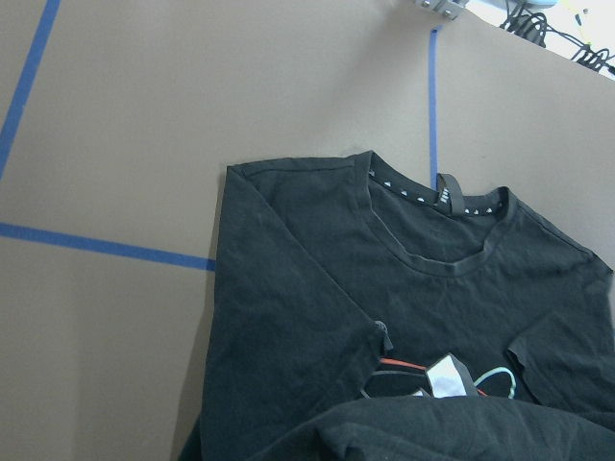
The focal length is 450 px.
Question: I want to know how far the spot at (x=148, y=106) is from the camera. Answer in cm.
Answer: 40 cm.

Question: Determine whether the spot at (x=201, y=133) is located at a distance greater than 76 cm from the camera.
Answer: No.

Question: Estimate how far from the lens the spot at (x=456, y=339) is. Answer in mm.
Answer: 447 mm.

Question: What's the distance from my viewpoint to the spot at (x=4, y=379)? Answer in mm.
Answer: 303 mm.

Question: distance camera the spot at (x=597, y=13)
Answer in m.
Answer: 0.93 m.

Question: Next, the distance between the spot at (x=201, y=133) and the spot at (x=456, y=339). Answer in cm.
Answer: 32 cm.

